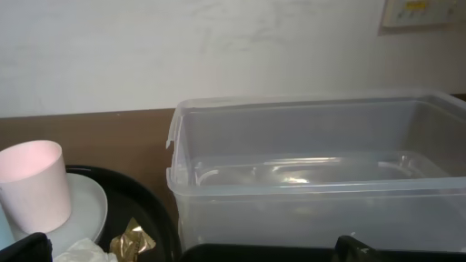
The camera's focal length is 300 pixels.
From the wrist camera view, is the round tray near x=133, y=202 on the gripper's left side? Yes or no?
Yes.
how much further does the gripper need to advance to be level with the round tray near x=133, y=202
22.2 cm.
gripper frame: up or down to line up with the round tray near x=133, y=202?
Down.
